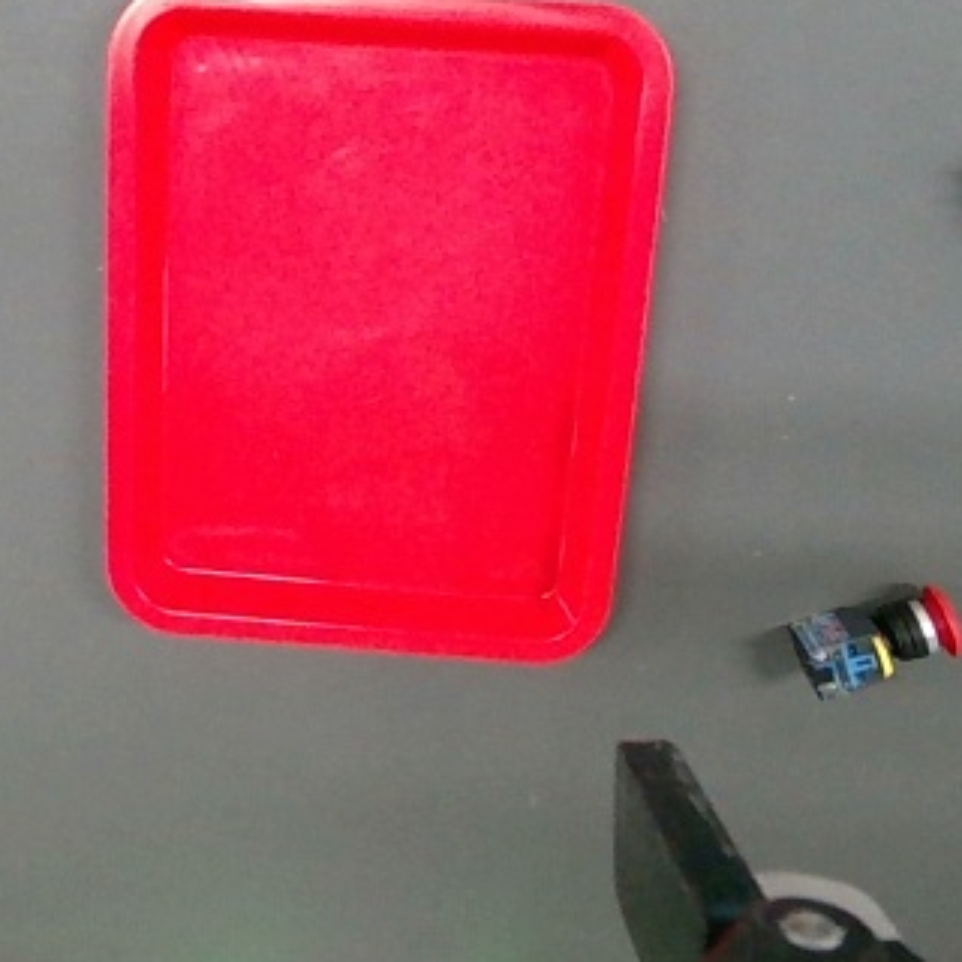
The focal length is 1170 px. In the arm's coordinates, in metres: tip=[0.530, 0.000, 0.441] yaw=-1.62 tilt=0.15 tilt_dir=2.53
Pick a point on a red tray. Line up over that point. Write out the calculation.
Red tray: pixel (389, 350)
Where the gripper would land: (402, 312)
Error right in the image ≈ -0.007 m
Error up in the image ≈ -0.019 m
Image right, in the arm's axes = (cos(yaw), sin(yaw)) = (cos(-1.62), sin(-1.62)) = (-0.049, -0.999)
Image up, in the arm's axes = (-sin(yaw), cos(yaw)) = (0.999, -0.049)
Move = error right · image right + error up · image up = -0.007 · (-0.049, -0.999) + (-0.019) · (0.999, -0.049) = (-0.019, 0.008) m
Goal = tip + move = (0.530, 0.000) + (-0.019, 0.008) = (0.511, 0.008) m
Length of the move = √((-0.019)² + 0.008²) = 0.021 m
Lined up before the move (within 0.02 m)? 0.021 ≥ 0.02, so no
